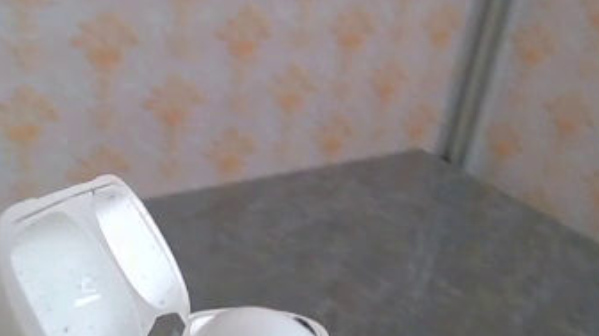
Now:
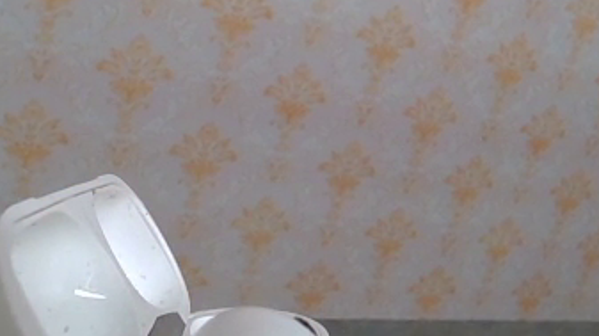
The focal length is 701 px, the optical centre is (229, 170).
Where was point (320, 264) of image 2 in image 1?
[103, 147]
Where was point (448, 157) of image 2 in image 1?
[215, 11]
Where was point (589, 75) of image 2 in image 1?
out of view
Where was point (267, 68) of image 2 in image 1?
out of view
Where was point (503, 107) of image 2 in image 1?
out of view
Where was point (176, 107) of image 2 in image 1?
out of view
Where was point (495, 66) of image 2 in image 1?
out of view
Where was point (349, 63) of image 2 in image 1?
out of view
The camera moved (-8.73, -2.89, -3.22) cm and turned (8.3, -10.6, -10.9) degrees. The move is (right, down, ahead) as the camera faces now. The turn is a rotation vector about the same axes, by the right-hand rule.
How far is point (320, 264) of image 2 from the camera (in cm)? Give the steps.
Match in image 1: (103, 147)
Lens distortion: small
Corrected for the turn = (103, 147) rotated by (-8.3, 10.6, 10.9) degrees = (230, 237)
Disparity in x = 230 - 320 = -90 px
Pixels from centre = 230 - 229 = 1 px
Depth = (focal length * move right - pixels from centre * move ahead) / disparity = (701 * (-8.73) - 1 * (-3.22)) / (-90) = (-6119.73 - (-3.22)) / (-90) = -6116.51 / (-90) = 68.0 cm
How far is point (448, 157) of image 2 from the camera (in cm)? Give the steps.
Match in image 1: (215, 11)
Lens distortion: small
Corrected for the turn = (215, 11) rotated by (-8.3, 10.6, 10.9) degrees = (365, 126)
Disparity in x = 365 - 448 = -83 px
Pixels from centre = 365 - 229 = 136 px
Depth = (focal length * move right - pixels from centre * move ahead) / disparity = (701 * (-8.73) - 136 * (-3.22)) / (-83) = (-6119.73 - (-437.92)) / (-83) = -5681.81 / (-83) = 68.5 cm
